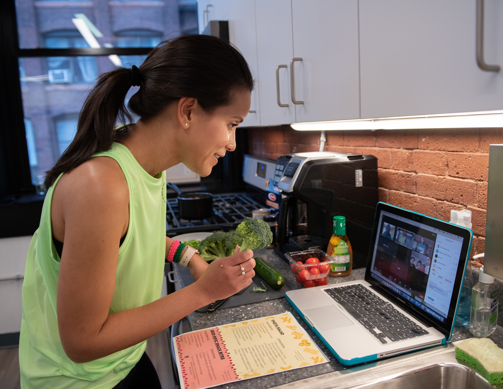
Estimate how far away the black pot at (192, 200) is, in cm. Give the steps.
Edge pixels: (166, 185), (212, 197)
Physical span ~ 29.2 cm
Span in the image = sqrt((212 - 166)**2 + (197 - 185)**2) = 48 px
Focal length ~ 380 px
Depth = focal length * physical span / span in the image = 380 * 29.2 / 48 = 231.2 cm
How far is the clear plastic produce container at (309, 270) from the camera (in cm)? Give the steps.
Edge pixels: (286, 257), (333, 257)
Physical span ~ 16.4 cm
Span in the image = 333 - 286 = 47 px
Depth = focal length * physical span / span in the image = 380 * 16.4 / 47 = 132.6 cm
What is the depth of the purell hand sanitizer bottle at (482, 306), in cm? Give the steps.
Edge pixels: (483, 266), (479, 338)
Physical span ~ 18.3 cm
Span in the image = sqrt((483 - 479)**2 + (338 - 266)**2) = 72 px
Depth = focal length * physical span / span in the image = 380 * 18.3 / 72 = 96.6 cm
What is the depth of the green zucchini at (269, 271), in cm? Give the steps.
Edge pixels: (254, 258), (284, 284)
Physical span ~ 14.1 cm
Span in the image = sqrt((284 - 254)**2 + (284 - 258)**2) = 40 px
Depth = focal length * physical span / span in the image = 380 * 14.1 / 40 = 133.9 cm
